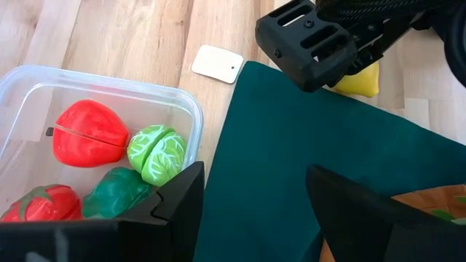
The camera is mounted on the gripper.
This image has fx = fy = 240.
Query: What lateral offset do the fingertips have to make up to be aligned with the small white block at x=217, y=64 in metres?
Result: 0.026 meters to the left
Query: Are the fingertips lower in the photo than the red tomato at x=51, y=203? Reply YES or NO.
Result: NO
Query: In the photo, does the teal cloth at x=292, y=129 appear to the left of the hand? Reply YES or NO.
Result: NO
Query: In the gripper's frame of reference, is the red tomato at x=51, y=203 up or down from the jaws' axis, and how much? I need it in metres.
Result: 0.061 meters down
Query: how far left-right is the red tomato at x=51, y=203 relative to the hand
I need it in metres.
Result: 0.152 meters to the left
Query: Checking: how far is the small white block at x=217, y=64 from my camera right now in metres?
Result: 0.257 meters
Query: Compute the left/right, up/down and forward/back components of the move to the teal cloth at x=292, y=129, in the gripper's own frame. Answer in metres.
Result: 0.049 meters to the right / 0.023 meters down / 0.123 meters forward
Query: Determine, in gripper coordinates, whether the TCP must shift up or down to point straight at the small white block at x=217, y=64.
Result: up
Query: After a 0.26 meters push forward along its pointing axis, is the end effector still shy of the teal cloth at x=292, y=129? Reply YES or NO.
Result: NO
